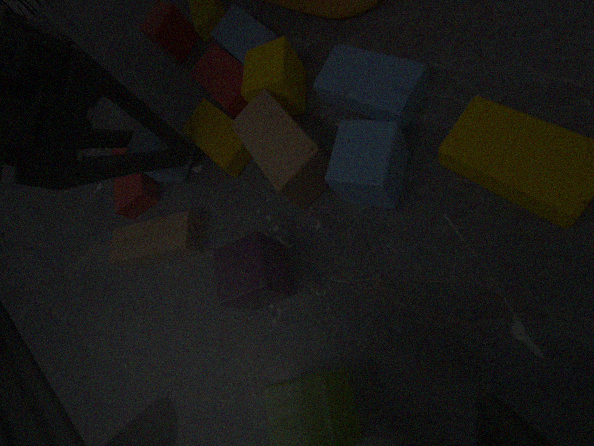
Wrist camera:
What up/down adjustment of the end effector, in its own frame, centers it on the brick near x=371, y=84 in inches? up by 3.2 inches
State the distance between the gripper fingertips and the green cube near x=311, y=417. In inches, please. 1.3 inches
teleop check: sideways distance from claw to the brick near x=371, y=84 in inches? right by 0.9 inches
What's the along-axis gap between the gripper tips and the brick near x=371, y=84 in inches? 4.8 inches
